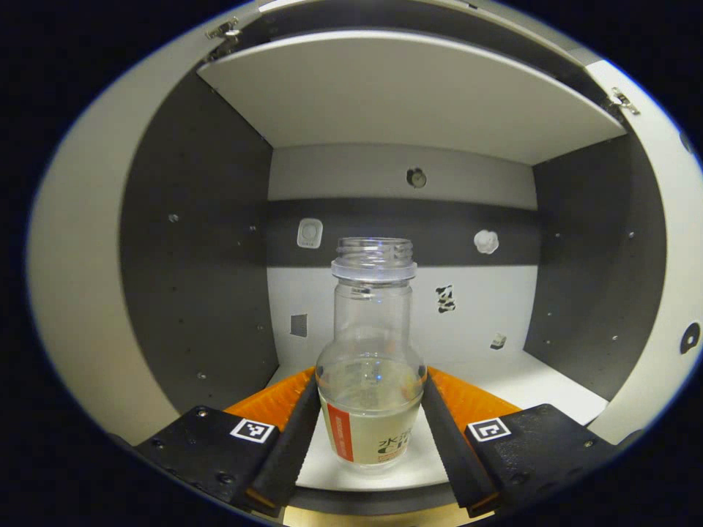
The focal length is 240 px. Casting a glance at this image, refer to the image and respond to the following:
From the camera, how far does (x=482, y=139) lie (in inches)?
10.54

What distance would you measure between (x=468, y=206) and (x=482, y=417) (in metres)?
0.338

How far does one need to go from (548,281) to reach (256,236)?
479 mm

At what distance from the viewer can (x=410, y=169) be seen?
328 millimetres

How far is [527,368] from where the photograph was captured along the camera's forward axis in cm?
28.7

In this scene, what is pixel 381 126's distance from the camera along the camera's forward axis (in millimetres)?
272

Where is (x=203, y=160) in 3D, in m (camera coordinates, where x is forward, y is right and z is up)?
(0.169, -0.142, 0.110)

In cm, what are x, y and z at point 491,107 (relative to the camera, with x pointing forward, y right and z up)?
(17.6, 15.8, 21.1)

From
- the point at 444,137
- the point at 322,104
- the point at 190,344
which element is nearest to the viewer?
the point at 190,344

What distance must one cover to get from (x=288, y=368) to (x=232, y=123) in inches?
16.33

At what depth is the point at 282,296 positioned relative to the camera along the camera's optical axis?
0.342m

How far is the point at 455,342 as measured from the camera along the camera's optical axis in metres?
0.342

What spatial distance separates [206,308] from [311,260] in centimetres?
17.7

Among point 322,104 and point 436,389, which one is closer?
point 436,389

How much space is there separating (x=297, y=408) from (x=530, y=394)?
344 mm

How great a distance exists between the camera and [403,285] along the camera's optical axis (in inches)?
3.91

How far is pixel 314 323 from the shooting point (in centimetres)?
34.3

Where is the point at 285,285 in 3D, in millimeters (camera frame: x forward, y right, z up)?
(341, -100, -36)

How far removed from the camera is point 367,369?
0.332ft

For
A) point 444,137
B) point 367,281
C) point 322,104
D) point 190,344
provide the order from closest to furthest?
point 367,281 → point 190,344 → point 322,104 → point 444,137

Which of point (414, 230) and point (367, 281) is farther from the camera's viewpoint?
point (414, 230)

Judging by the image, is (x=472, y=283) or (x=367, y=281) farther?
(x=472, y=283)

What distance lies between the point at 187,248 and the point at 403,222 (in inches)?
10.96
